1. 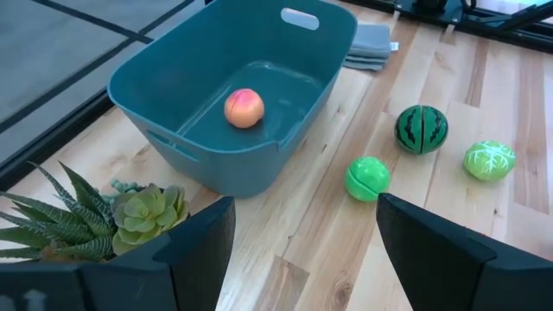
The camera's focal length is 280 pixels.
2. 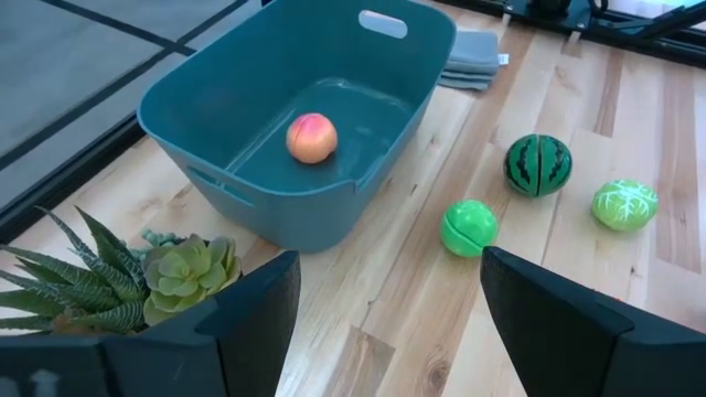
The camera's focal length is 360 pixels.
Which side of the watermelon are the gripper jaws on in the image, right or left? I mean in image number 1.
left

